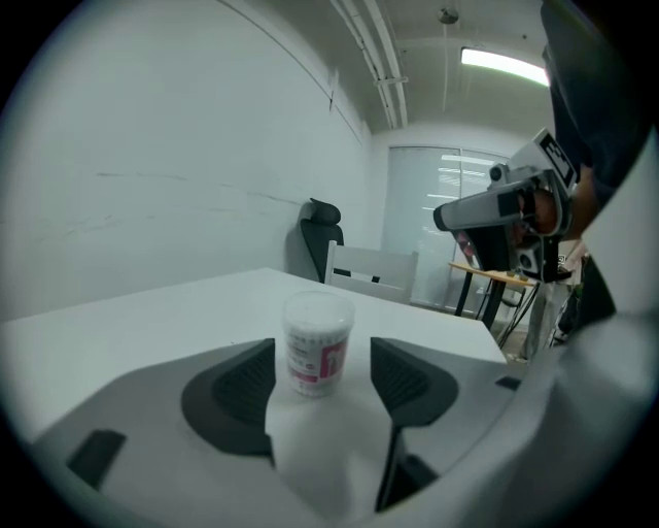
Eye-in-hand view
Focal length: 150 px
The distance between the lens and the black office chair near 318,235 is 1.01m.
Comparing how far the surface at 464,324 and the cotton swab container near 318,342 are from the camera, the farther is the surface at 464,324.
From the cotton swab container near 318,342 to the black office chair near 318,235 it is 0.95m.
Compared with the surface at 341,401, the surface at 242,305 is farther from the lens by 0.14m.
